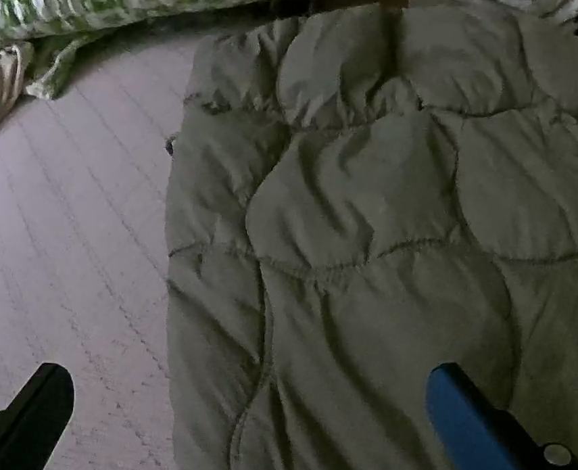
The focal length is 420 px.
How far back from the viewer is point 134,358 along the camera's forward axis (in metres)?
0.229

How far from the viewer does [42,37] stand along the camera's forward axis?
1.220ft

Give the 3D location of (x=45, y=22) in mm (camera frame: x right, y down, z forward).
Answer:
(-241, -220, 330)

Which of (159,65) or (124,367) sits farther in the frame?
(159,65)

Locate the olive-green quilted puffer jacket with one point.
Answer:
(439, 270)

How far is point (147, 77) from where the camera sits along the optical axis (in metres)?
0.376

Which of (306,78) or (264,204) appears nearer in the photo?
(264,204)

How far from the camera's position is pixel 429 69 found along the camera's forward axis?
21.3cm

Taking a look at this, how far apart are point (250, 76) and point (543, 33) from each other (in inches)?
7.83

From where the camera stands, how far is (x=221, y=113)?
0.214 m

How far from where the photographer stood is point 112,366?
0.739 ft

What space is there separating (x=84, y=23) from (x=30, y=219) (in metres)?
0.213

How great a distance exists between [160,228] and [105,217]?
0.047 meters

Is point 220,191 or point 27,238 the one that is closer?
point 220,191

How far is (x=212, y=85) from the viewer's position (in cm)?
22.4

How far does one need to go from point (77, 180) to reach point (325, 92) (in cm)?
21.9

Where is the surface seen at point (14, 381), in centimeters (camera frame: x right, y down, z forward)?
(-17.7, 9.6, 21.5)

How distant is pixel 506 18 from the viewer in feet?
0.729

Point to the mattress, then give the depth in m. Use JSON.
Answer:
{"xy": [32, 270], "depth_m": 0.263}
